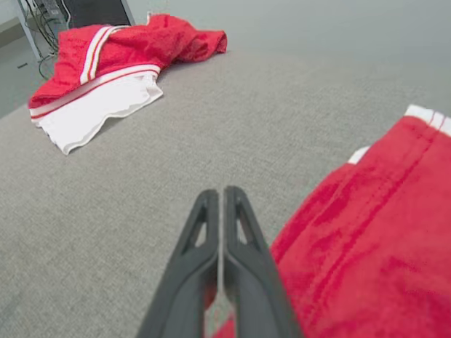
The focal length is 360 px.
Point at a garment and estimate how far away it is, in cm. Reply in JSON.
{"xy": [115, 57], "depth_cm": 41.2}
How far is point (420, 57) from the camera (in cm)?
56.6
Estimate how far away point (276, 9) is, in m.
0.683
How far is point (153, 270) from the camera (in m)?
0.198
